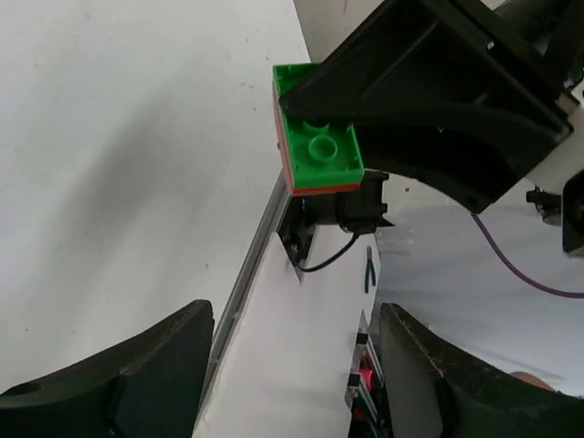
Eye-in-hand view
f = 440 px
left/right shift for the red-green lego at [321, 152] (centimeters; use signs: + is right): 1.0
